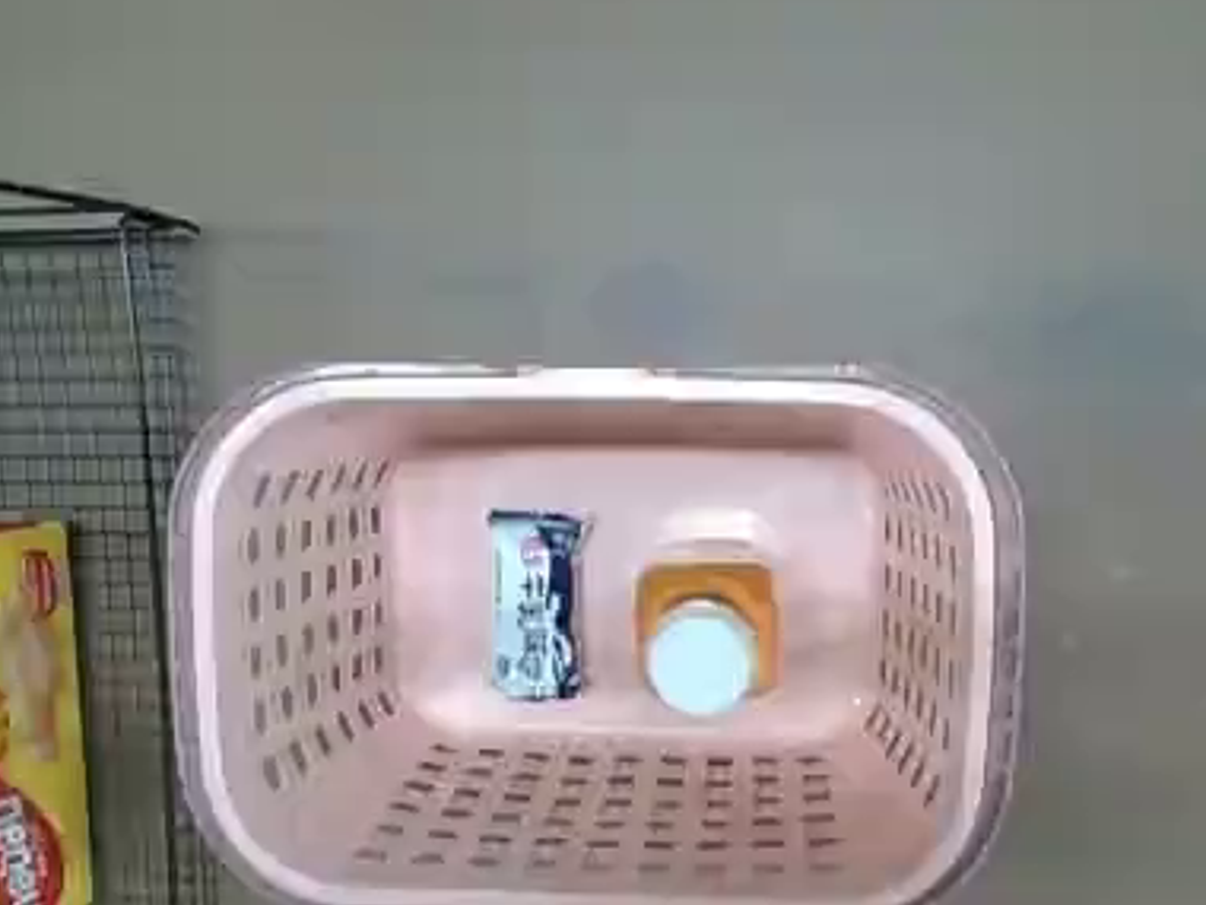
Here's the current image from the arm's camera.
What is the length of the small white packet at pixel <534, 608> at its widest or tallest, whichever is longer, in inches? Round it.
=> 4 in
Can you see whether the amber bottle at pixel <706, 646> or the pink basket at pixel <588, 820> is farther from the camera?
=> the pink basket
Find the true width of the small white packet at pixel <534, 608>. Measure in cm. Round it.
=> 4 cm
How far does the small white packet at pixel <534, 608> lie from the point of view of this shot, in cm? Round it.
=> 58 cm
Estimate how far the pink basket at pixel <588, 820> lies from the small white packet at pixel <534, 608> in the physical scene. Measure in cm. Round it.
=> 11 cm
